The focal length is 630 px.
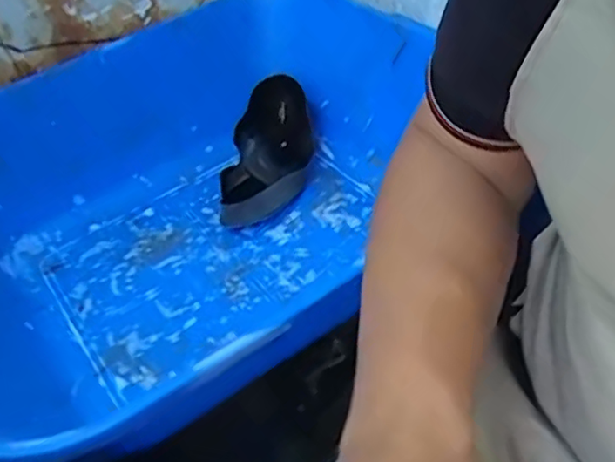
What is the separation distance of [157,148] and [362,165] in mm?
264

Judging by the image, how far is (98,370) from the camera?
2.052ft

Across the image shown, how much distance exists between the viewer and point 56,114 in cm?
75.3

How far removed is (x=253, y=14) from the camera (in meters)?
0.857

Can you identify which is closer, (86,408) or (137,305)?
(86,408)

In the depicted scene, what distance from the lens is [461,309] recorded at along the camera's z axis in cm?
31.2

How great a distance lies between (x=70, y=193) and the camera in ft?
2.519

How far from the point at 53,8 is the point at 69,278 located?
0.321m

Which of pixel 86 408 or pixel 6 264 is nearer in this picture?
pixel 86 408

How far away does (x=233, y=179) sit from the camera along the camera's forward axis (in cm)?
75.7

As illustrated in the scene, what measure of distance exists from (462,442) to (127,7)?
71.2 centimetres

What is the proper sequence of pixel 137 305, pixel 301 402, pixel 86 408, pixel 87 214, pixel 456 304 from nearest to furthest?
1. pixel 456 304
2. pixel 86 408
3. pixel 137 305
4. pixel 87 214
5. pixel 301 402

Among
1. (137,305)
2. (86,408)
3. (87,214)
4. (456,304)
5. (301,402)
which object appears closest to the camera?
(456,304)

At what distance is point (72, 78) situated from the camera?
760mm

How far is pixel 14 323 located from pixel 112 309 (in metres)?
0.097

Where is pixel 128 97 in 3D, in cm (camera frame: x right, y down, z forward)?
(-22.1, -16.5, 77.6)

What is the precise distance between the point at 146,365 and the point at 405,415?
42.9 cm

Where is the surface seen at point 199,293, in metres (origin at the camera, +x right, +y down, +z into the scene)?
(-0.118, 0.068, 0.684)

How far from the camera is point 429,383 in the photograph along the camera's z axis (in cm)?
26.1

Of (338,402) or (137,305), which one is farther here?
(338,402)

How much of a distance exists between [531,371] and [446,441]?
170 mm

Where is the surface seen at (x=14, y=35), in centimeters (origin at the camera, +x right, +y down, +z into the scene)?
(-35.0, -23.4, 75.0)

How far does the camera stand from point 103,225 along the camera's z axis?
0.772 m
